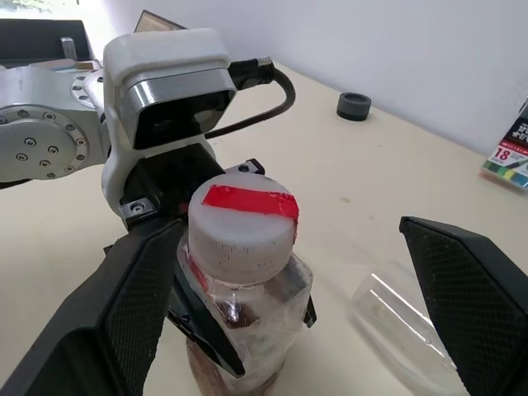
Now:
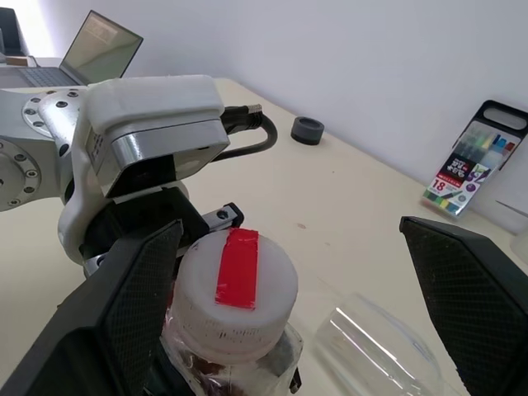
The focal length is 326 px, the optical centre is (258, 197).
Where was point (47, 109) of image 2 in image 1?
[90, 84]
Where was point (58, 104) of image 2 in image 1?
[98, 79]
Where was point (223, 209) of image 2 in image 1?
[244, 164]
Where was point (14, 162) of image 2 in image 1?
[66, 132]
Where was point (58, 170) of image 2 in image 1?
[101, 136]
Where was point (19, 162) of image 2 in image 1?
[69, 132]
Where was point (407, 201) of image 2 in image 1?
[466, 175]
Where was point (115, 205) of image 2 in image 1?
[144, 159]
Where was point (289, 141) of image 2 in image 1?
[336, 118]
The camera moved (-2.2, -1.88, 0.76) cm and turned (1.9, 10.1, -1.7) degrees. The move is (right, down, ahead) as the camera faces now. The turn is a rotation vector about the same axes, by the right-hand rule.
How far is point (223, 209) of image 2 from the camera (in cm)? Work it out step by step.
Match in image 1: (244, 164)
Lens distortion: small
Without the rotation = (244, 164) rotated by (-1.9, -10.1, 1.7) degrees = (186, 173)
Shift in x = 186 - 223 = -37 px
Pixels from centre = 186 - 258 = -72 px
Depth = (focal length * move right - pixels from centre * move ahead) / shift = (326 * (-2.2) - (-72) * 0.76) / (-37) = (-717.2 - (-54.72)) / (-37) = -662.48 / (-37) = 17.9 cm
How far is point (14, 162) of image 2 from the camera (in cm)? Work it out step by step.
Match in image 1: (66, 132)
Lens distortion: small
Without the rotation = (66, 132) rotated by (-1.9, -10.1, 1.7) degrees = (-17, 128)
Shift in y = 128 - 162 = -34 px
Pixels from centre = 128 - 197 = -69 px
Depth = (focal length * move down - pixels from centre * move ahead) / shift = (326 * (-1.88) - (-69) * 0.76) / (-34) = (-612.88 - (-52.44)) / (-34) = -560.44 / (-34) = 16.5 cm
